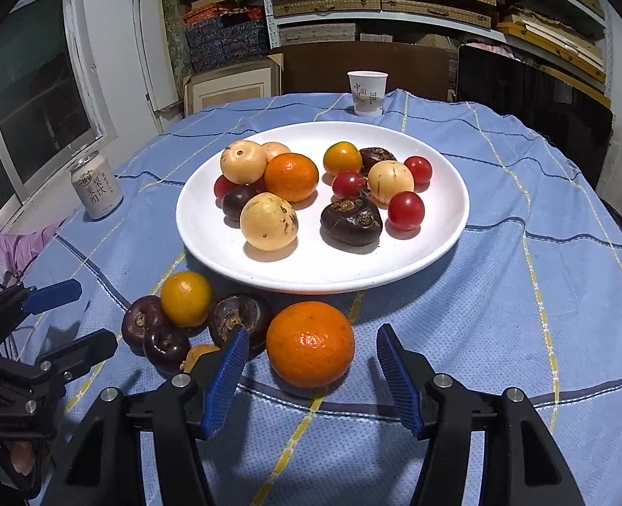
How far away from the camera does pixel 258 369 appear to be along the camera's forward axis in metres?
0.142

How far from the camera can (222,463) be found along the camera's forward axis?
0.100 meters

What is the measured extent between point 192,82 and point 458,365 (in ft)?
5.725

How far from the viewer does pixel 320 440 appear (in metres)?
0.108

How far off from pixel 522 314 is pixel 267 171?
0.234 metres

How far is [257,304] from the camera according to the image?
0.150 meters

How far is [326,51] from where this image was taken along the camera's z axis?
1.016 m

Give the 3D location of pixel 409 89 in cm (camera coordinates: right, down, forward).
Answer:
(46.9, -78.7, 101.9)

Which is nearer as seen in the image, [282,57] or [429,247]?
[429,247]

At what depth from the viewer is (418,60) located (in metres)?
0.910

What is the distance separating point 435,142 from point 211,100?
138.8 cm

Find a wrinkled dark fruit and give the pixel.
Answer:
(238, 320)

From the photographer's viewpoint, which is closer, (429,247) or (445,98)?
(429,247)

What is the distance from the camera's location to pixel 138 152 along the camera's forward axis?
0.440 metres

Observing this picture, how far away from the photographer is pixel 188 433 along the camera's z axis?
0.051 metres

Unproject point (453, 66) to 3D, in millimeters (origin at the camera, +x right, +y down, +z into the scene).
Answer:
(662, -884, 862)

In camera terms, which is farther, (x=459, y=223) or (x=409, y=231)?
(x=409, y=231)

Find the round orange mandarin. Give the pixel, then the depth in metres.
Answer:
(310,343), 0.114 metres

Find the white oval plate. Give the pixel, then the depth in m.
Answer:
(449, 237), 0.156 m

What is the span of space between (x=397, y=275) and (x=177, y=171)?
1.164ft

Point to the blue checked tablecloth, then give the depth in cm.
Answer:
[525, 313], 13.9 cm
